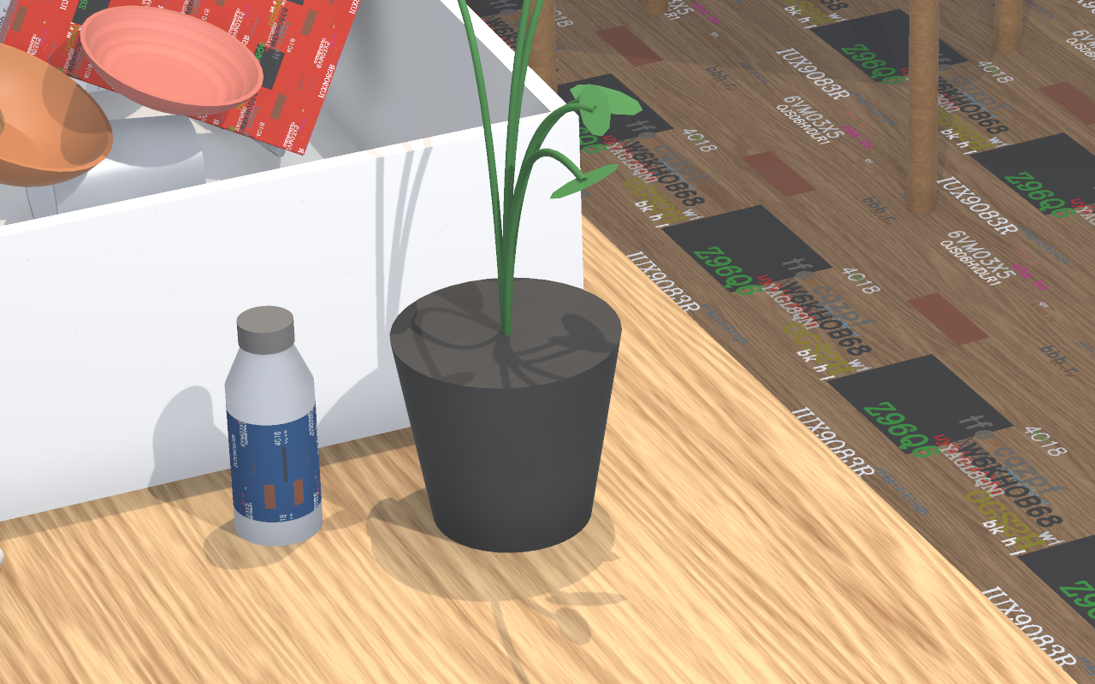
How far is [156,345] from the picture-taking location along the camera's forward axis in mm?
2345

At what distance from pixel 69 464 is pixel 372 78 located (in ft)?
1.389

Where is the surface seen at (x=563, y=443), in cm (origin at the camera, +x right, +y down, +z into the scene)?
(0.8, 5.3, 227.6)

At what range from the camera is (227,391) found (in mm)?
2295

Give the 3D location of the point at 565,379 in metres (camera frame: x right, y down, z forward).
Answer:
(0.009, 0.019, 2.249)

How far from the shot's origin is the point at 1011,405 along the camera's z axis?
3840mm

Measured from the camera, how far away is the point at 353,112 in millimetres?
2729

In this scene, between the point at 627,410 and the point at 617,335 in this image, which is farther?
the point at 627,410

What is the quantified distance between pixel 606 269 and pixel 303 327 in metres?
0.276

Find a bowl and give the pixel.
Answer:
(170,60)

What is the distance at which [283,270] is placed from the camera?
7.728 feet

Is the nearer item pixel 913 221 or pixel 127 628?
pixel 127 628

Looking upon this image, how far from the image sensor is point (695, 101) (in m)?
4.405

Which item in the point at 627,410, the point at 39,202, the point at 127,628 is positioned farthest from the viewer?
the point at 39,202

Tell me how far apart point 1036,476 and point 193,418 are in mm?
1490

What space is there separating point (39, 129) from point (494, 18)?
202.9 cm

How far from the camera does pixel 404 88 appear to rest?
8.611 feet

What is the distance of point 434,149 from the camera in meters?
2.359
